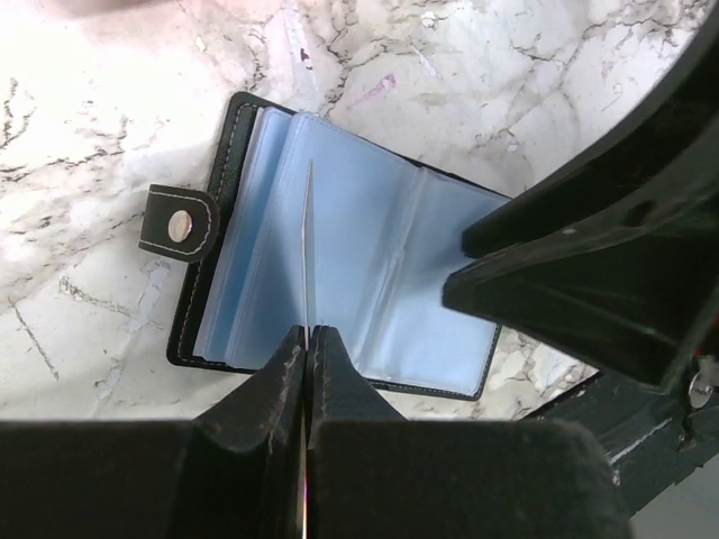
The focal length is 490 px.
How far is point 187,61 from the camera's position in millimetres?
166

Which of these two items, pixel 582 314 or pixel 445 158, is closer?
pixel 582 314

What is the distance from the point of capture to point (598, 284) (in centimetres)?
16.2

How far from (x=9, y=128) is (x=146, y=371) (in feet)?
0.302

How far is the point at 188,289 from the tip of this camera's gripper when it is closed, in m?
0.058

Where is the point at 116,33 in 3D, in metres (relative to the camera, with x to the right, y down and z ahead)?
(-0.079, -0.077, 0.155)

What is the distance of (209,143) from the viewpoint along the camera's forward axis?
174 millimetres

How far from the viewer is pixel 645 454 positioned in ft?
1.135

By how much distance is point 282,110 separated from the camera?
6.92 inches

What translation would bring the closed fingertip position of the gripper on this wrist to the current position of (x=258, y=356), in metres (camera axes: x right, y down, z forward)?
(-0.025, 0.013, 0.035)

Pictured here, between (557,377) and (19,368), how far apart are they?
26.9 centimetres

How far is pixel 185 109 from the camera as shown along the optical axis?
0.169 metres

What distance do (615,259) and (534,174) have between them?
0.356ft

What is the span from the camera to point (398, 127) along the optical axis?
0.693 feet

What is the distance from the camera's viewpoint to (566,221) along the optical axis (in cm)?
19.0

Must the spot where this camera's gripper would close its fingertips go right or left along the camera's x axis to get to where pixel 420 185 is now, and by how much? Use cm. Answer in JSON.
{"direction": "right", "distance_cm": 4.0}

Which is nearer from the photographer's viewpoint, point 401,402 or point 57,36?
point 57,36

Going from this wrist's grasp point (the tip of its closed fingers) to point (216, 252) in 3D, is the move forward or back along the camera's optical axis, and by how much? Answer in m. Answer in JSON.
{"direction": "forward", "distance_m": 0.025}

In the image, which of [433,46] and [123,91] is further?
[433,46]

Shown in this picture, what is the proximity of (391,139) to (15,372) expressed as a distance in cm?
16.7

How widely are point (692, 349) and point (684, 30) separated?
237 mm

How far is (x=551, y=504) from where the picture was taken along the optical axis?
0.101 ft

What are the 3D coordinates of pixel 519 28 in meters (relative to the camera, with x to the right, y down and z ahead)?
(0.076, -0.114, 0.234)

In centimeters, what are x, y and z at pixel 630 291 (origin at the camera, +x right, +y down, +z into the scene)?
(8.7, 0.7, 16.0)

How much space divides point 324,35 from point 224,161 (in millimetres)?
65

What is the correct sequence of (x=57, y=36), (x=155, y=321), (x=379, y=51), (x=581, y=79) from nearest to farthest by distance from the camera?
(x=57, y=36) → (x=155, y=321) → (x=379, y=51) → (x=581, y=79)

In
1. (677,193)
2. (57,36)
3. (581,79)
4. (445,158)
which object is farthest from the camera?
(581,79)
